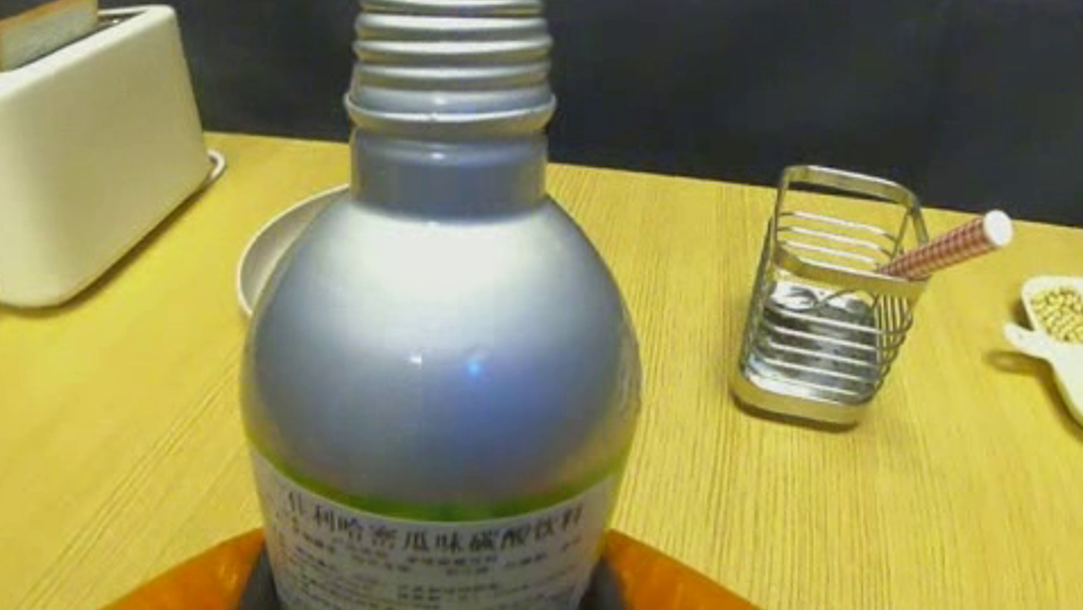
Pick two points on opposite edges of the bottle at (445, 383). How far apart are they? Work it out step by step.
True span ≈ 5.4 cm
Edge pixels: (243, 383), (640, 383)
Span in pixels = 640 − 243 = 397 px
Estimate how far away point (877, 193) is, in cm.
32.5
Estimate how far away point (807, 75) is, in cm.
56.1
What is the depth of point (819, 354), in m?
0.295
